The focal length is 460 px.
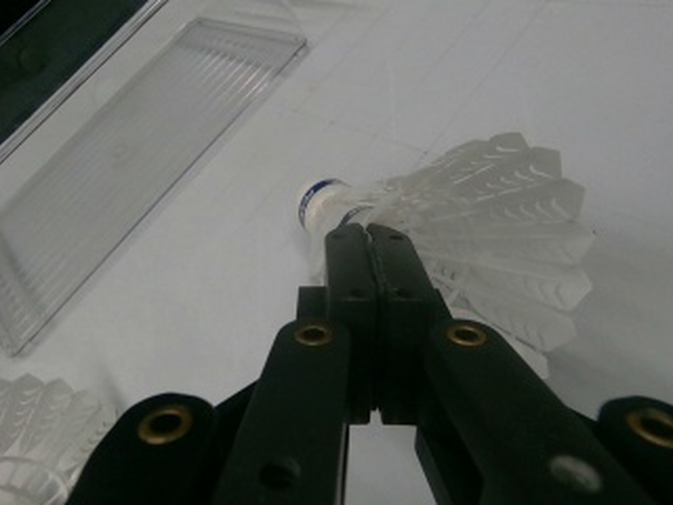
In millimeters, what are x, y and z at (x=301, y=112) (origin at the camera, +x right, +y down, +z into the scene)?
(-19, -77, 252)

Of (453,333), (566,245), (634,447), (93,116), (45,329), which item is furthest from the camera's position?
(93,116)

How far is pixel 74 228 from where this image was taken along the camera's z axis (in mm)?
282

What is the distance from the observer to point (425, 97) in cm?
21.9

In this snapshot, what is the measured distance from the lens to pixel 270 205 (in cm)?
22.4

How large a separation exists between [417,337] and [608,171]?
4.93 inches

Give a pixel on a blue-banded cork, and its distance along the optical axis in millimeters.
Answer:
(320, 205), 178 millimeters

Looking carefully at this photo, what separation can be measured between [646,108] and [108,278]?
0.849 feet

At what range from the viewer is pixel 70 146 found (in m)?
0.35

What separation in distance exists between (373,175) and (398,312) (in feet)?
0.45

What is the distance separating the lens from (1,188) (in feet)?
1.18

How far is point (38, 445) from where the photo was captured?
0.569 feet

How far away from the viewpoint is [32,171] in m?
0.35

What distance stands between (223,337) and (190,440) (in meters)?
0.14

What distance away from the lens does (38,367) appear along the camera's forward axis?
231mm

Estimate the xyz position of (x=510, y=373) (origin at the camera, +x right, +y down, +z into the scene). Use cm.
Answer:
(2.4, 1.7, 6.4)

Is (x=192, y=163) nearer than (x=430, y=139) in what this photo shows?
No

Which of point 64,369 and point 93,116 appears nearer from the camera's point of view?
point 64,369
